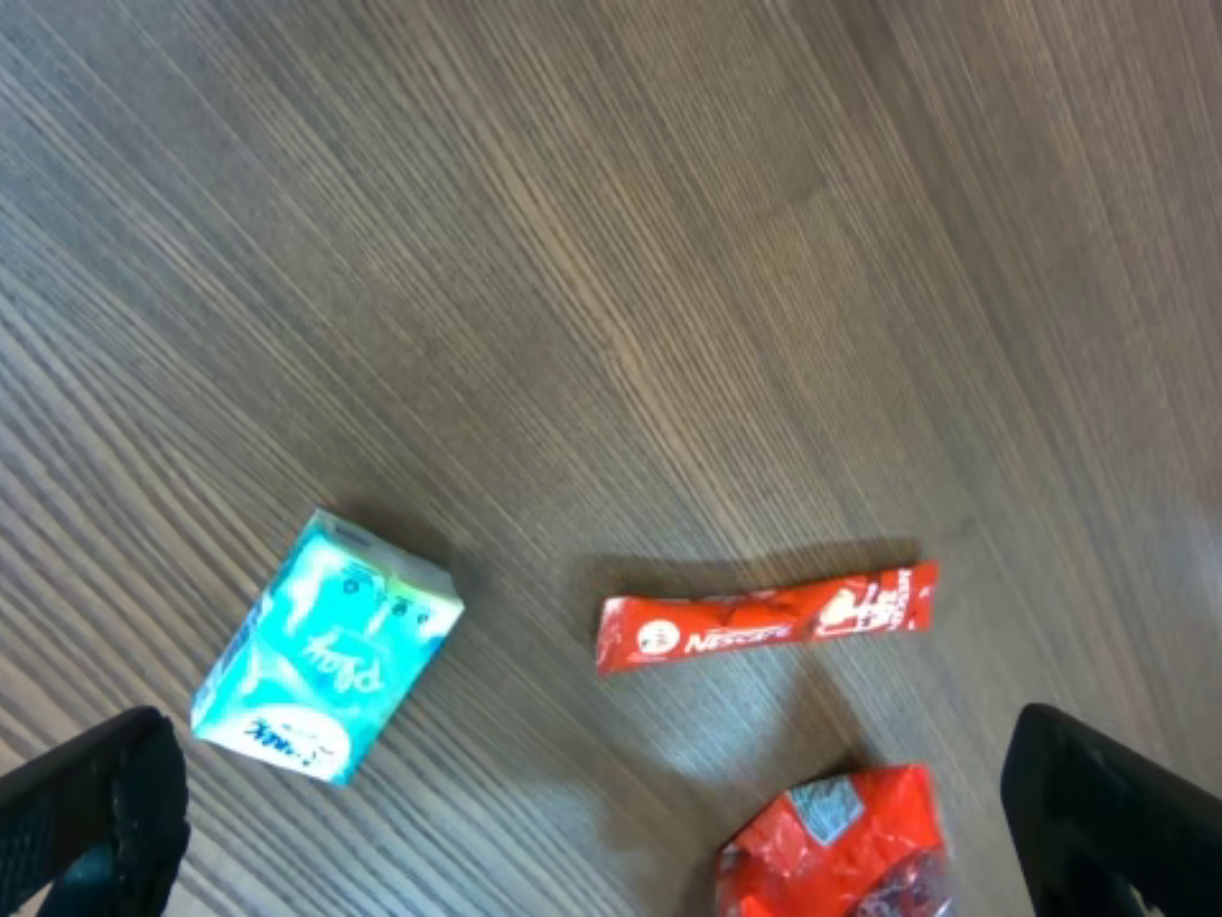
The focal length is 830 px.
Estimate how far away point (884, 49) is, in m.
0.28
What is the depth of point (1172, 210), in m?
0.34
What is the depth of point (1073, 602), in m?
0.40
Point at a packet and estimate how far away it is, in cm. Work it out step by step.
Pixel: (357, 607)
Edges: (259, 758), (396, 549)
Size in the image = sqrt((396 - 259)^2 + (758 - 549)^2) = 250 px
Physical size: about 7.4 cm
Depth = focal length * physical size / size in the image = 830 * 7.4 / 250 = 24.6 cm
